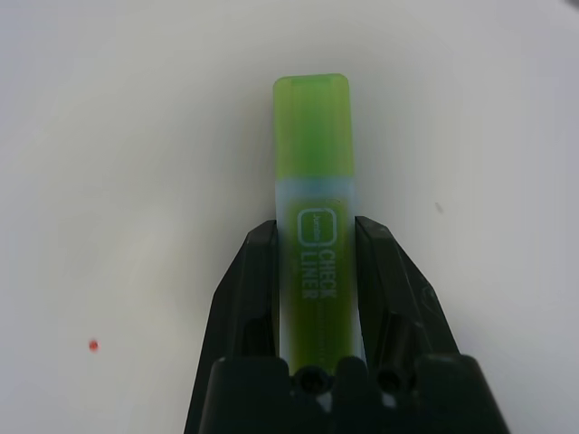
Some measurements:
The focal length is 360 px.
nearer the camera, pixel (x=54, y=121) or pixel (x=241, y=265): pixel (x=241, y=265)
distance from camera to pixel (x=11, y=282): 15.3 cm
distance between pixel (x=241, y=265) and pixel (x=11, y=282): 12.4 cm
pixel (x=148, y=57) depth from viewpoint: 14.7 cm
